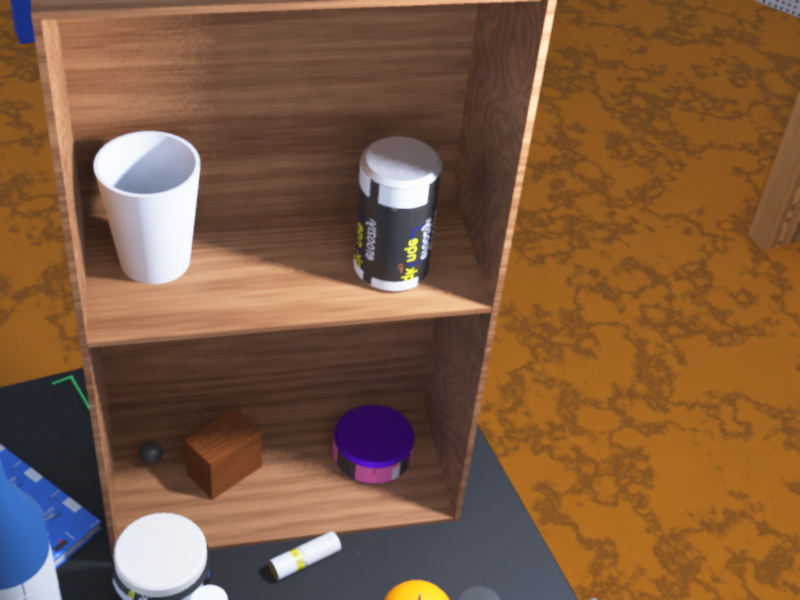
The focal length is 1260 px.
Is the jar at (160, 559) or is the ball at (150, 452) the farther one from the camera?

the ball

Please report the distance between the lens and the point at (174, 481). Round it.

4 feet

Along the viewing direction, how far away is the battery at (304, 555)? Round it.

4 feet

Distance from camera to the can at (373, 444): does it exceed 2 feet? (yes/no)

yes

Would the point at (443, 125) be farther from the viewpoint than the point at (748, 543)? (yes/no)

no

